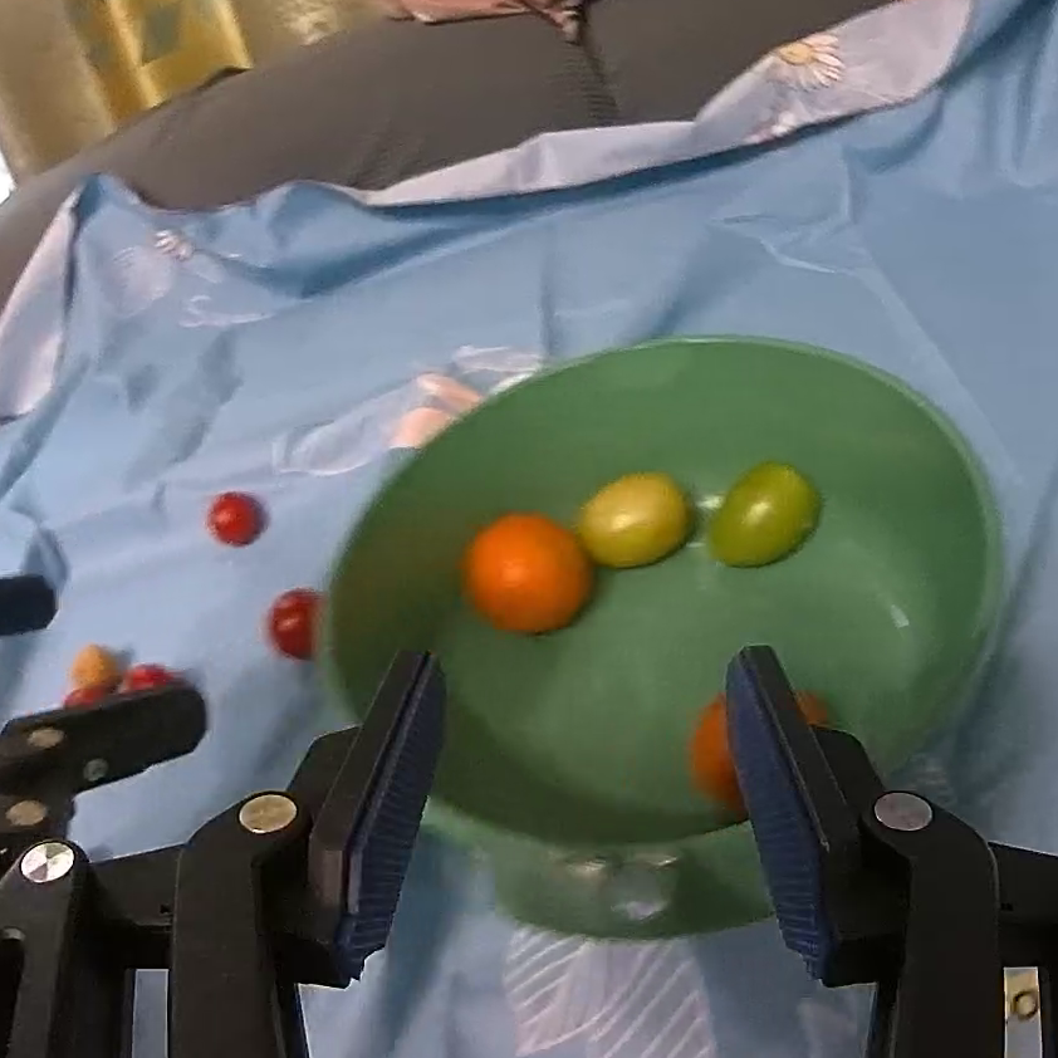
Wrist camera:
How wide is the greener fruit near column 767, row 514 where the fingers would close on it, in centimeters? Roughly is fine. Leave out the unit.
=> 5
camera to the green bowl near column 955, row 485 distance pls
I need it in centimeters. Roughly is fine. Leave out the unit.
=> 21
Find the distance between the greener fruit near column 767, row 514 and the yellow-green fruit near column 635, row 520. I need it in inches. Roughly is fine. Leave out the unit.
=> 2
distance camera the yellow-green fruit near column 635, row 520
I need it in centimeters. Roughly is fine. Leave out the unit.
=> 30
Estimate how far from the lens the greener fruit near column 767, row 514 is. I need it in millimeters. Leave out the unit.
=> 284
